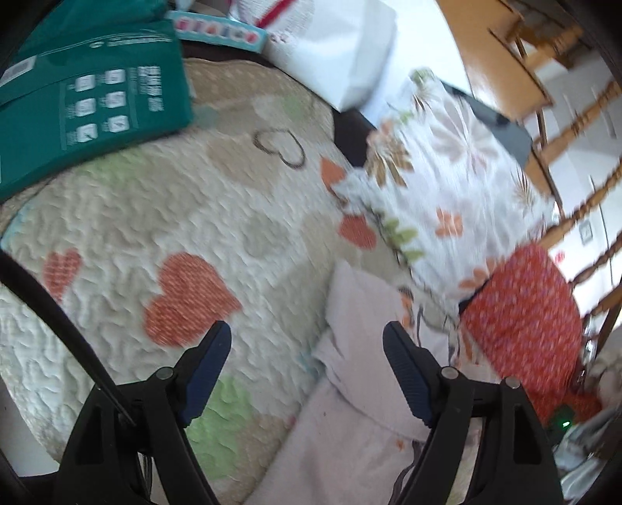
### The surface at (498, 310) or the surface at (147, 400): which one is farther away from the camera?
The surface at (498, 310).

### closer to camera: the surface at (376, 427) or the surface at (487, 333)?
The surface at (376, 427).

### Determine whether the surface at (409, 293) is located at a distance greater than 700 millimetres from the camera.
No.

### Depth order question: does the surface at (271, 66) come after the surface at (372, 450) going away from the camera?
Yes.

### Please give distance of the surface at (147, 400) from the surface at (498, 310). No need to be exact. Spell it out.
Seven hundred sixty-two millimetres.

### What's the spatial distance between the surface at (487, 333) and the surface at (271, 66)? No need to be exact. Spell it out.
Nine hundred twenty-seven millimetres.

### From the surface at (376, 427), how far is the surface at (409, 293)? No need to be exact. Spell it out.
Two hundred sixty-three millimetres.

